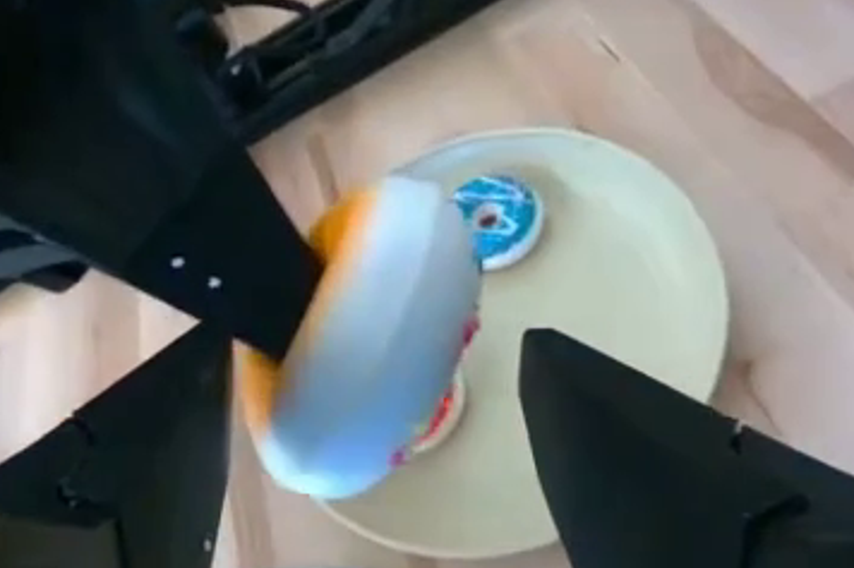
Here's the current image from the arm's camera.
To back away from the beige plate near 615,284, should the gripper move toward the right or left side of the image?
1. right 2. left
2
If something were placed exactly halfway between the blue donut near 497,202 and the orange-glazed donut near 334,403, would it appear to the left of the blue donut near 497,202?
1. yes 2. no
1
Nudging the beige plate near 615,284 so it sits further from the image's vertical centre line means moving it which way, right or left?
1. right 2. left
1
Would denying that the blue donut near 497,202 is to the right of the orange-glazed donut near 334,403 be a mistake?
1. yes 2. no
1
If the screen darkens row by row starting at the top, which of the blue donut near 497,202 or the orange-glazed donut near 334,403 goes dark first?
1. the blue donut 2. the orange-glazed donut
1
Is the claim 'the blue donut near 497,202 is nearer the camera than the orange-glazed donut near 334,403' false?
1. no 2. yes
2
